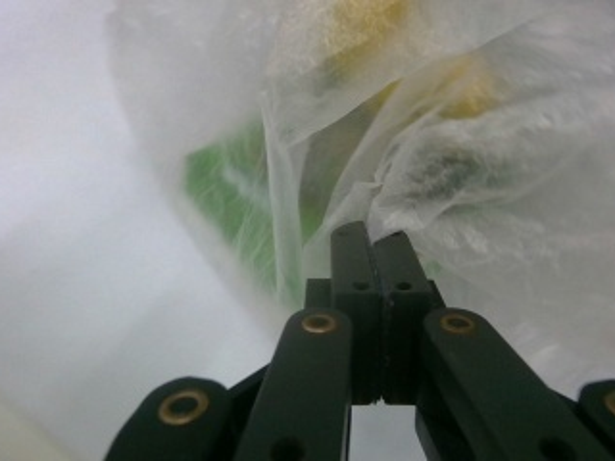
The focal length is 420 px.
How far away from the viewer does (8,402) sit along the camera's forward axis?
0.511 ft

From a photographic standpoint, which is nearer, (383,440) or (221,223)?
(383,440)

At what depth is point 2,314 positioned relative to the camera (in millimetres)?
172

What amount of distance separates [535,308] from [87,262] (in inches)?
7.80

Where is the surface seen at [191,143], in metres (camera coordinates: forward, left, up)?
(0.218, 0.060, 0.045)

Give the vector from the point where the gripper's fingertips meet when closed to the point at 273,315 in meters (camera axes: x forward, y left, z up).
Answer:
(0.065, 0.029, -0.029)

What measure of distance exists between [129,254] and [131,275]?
0.033 feet

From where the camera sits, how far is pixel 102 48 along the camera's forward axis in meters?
0.245

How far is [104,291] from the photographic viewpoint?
17.9 cm

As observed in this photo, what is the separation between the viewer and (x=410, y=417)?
0.162 meters

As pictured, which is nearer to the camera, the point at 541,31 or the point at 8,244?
the point at 8,244

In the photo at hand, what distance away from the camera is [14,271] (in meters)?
0.180

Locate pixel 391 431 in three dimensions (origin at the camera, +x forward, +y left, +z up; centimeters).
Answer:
(16.0, -3.2, -7.8)

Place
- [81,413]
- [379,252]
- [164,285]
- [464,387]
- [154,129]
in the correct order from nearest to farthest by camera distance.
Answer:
[464,387]
[379,252]
[81,413]
[164,285]
[154,129]

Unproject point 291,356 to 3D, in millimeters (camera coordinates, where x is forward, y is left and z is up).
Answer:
(64, 2, -19)

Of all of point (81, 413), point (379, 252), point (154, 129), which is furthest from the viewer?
point (154, 129)

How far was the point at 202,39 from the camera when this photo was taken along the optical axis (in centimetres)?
25.0

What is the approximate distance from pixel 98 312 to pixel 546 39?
0.267m

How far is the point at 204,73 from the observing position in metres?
0.240

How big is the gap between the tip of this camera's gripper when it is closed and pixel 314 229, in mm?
50

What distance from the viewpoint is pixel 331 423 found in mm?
51

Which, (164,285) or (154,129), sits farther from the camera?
(154,129)

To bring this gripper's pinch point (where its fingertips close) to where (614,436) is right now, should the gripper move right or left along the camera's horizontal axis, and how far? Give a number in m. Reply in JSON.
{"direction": "right", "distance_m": 0.023}

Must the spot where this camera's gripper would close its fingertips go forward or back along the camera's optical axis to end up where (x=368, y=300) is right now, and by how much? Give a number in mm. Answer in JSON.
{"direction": "back", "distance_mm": 34}

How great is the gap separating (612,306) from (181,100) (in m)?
0.238

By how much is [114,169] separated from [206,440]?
0.604 ft
